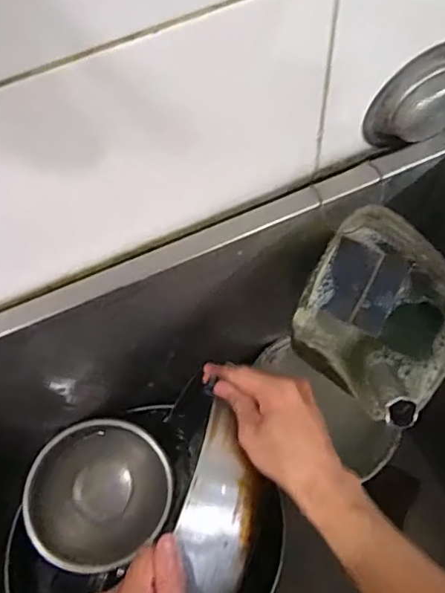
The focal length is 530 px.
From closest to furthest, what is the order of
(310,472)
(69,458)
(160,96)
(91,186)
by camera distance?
(160,96)
(91,186)
(310,472)
(69,458)

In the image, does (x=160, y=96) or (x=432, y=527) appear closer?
(x=160, y=96)

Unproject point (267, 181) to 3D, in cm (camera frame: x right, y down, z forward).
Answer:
(3.8, -9.5, 43.6)

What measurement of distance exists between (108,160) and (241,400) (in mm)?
221

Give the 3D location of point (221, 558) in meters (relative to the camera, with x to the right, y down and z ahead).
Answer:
(0.001, 0.197, 0.415)

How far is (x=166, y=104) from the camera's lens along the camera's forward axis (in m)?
0.32

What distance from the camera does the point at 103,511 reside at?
636 millimetres

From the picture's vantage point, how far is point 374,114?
414mm

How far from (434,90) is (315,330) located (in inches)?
8.50

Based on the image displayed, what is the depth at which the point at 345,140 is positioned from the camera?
1.425 ft

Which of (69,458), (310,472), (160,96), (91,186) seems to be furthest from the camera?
(69,458)

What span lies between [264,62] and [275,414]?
25.6 centimetres

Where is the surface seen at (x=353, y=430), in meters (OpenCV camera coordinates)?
(0.156, 0.157, 0.625)

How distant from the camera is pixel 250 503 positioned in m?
0.43

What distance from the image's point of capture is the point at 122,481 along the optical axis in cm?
64.2

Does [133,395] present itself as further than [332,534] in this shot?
Yes

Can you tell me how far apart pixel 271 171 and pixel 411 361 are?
0.20 m

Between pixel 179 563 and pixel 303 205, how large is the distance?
0.934 ft

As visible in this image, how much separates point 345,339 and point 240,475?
0.14 meters

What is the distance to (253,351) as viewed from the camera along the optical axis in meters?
0.68

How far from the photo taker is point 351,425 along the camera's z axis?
0.63 meters

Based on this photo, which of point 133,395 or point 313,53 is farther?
point 133,395

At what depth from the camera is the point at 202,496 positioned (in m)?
0.42
